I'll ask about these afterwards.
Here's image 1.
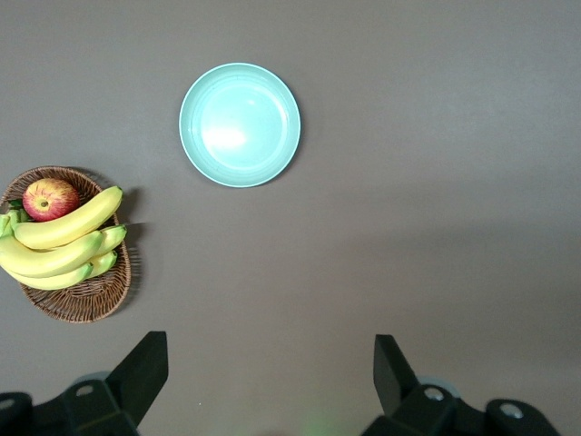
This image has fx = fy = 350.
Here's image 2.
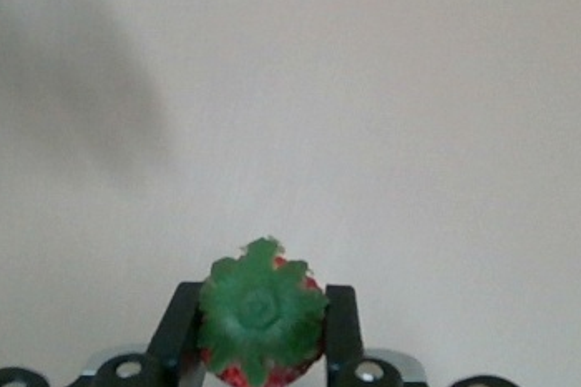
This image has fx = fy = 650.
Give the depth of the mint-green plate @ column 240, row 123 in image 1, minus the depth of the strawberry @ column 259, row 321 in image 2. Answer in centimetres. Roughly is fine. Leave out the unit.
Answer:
46
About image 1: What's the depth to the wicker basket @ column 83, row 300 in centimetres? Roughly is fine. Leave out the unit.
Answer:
64
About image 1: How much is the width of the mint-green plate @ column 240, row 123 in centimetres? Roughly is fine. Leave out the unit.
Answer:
20
